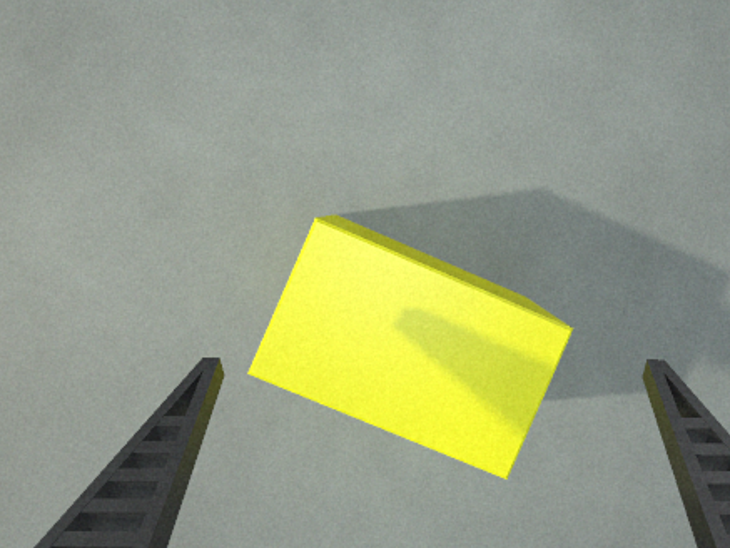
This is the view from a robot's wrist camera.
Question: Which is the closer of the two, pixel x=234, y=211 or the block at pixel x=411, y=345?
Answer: the block at pixel x=411, y=345

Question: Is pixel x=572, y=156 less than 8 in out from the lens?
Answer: nope

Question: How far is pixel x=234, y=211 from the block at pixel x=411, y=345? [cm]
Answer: approximately 11.1 cm

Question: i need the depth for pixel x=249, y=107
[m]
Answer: approximately 0.268 m

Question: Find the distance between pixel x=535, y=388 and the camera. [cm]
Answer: approximately 20.0 cm

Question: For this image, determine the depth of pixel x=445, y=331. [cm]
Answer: approximately 19.9 cm

